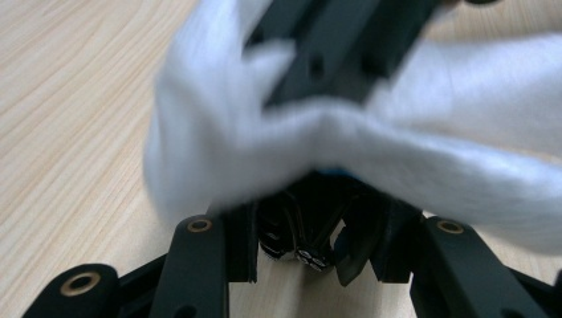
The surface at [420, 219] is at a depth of 7.3 centimeters.
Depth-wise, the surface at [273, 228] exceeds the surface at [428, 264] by 2.3 centimeters.
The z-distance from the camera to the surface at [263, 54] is 5.6 centimeters.
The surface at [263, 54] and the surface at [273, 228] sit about 5.2 centimeters from each other.
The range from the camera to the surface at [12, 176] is 14.5 centimeters.
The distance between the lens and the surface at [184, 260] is 5.6 centimeters.
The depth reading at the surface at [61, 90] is 18.0 centimeters.
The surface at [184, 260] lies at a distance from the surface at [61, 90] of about 18.3 centimeters.
